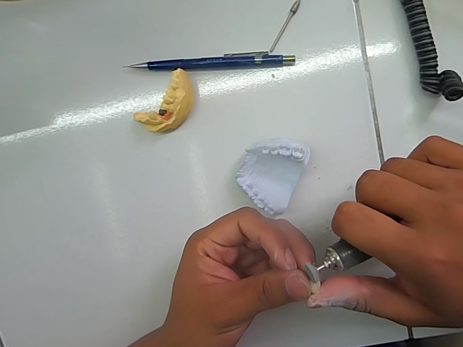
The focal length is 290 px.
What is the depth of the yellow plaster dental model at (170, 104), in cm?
23.5
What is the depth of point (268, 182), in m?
0.232
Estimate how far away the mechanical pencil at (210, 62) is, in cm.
23.9
